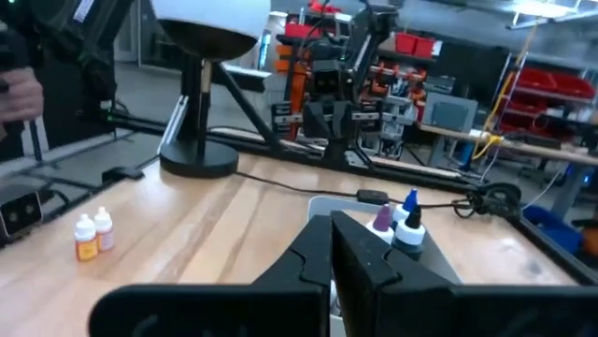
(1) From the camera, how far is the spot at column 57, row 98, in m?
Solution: 2.311
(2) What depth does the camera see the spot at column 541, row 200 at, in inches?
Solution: 113.1
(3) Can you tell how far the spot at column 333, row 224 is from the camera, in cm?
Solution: 9.3
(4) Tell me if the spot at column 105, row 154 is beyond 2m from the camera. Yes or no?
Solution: Yes.
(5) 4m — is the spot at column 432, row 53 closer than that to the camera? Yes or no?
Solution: Yes.
